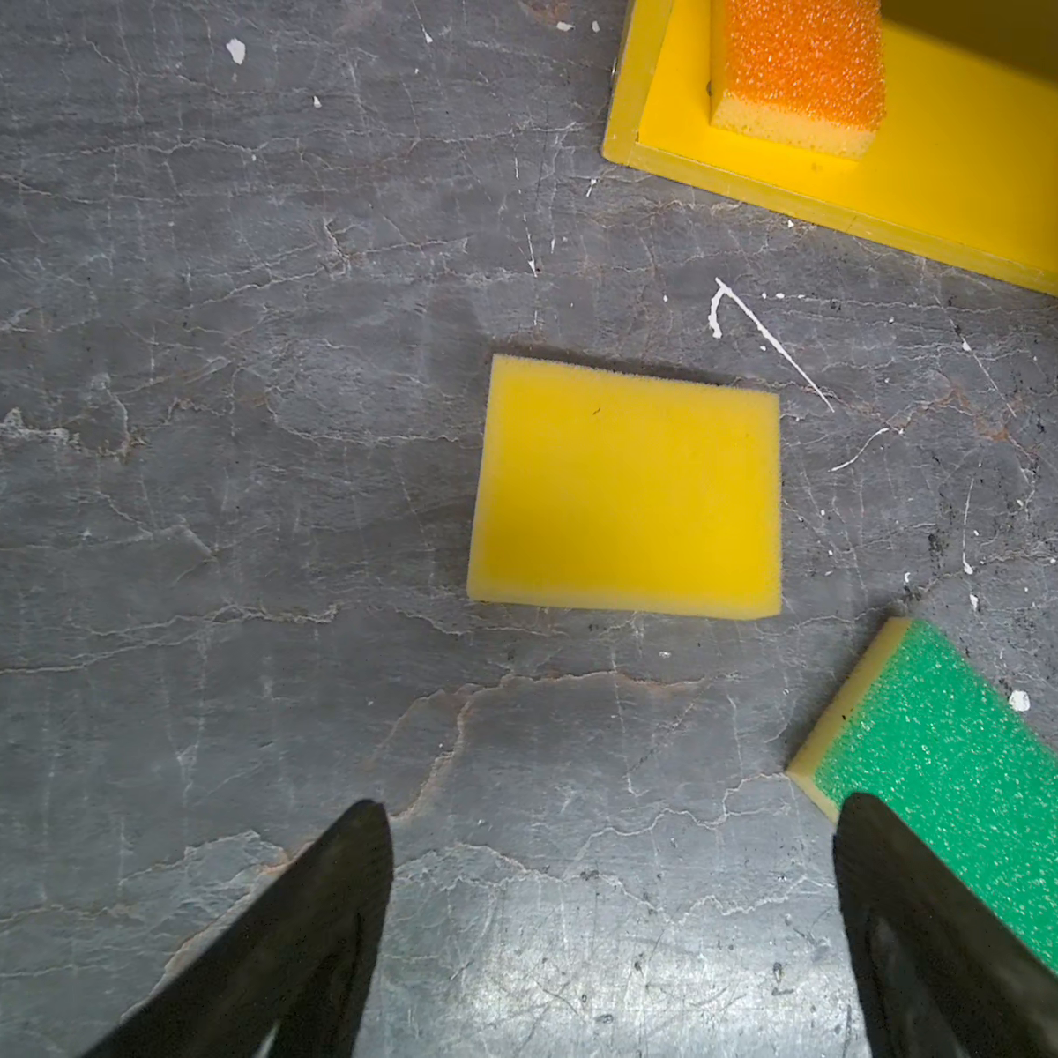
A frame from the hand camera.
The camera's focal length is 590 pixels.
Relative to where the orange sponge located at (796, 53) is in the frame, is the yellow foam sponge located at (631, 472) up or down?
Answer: down
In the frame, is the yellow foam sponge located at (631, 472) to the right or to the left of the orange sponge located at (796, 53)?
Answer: left
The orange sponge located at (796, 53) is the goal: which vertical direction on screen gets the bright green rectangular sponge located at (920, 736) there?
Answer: up
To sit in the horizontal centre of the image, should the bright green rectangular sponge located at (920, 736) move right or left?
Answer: left
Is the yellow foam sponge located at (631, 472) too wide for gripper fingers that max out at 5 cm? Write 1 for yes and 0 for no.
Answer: 1
